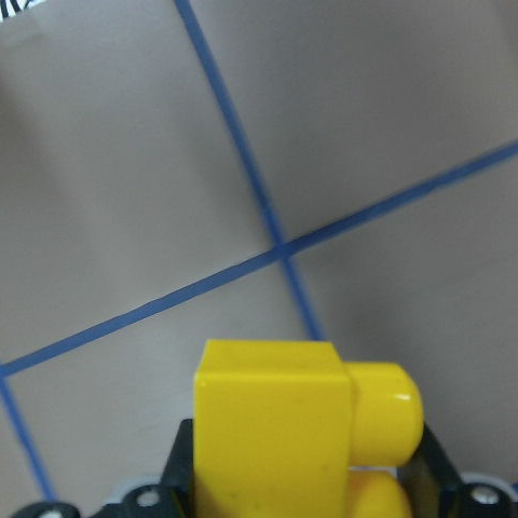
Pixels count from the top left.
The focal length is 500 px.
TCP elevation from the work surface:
22.1 centimetres
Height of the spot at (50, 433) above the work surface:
0.0 centimetres
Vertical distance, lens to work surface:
37.7 centimetres
